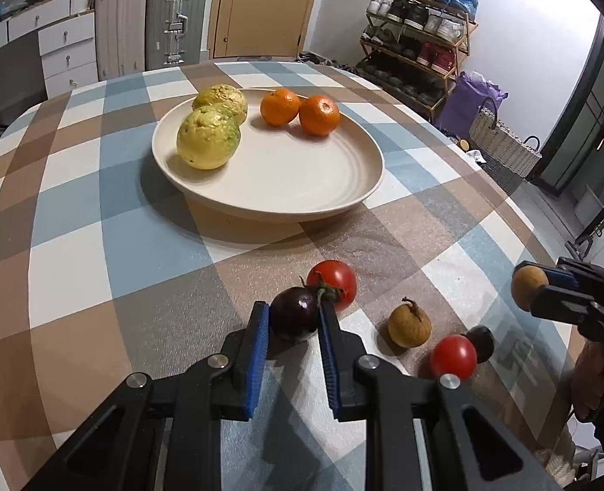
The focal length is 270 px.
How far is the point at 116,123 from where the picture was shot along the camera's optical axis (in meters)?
0.225

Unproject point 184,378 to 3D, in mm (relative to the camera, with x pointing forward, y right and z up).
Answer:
(69, -35, -40)

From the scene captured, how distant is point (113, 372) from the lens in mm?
100

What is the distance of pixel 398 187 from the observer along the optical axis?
0.822 ft

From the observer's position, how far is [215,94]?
20.1 centimetres

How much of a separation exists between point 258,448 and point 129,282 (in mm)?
114

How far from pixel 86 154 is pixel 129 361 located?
206mm

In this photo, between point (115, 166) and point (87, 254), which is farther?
point (115, 166)

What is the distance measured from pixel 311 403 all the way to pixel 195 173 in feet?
0.577

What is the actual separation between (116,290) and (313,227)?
0.449 feet

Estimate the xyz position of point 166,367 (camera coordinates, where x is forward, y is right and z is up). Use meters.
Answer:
(0.112, -0.066, -0.061)

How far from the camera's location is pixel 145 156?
0.201m

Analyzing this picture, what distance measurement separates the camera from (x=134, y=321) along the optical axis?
12.1 centimetres

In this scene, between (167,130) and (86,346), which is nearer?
(86,346)

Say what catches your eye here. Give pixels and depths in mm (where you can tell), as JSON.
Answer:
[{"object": "wooden door", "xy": [266, 10], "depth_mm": 1630}, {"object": "dark tomato", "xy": [294, 320], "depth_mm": 120}, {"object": "plate", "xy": [282, 193], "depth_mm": 201}, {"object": "shoe rack", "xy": [419, 18]}]

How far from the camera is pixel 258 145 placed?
0.234 meters

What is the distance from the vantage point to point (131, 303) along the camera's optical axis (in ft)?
0.413
